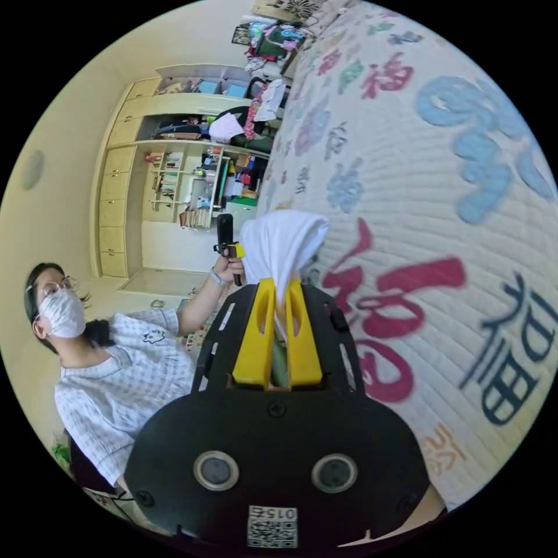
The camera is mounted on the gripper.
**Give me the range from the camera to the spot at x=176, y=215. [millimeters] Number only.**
2366

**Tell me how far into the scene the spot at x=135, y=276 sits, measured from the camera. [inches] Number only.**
90.1

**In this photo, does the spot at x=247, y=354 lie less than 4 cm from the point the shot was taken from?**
No

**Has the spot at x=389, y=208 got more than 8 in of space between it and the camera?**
No

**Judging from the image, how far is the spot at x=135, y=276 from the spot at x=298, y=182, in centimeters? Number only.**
335.0

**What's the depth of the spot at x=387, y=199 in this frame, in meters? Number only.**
0.136

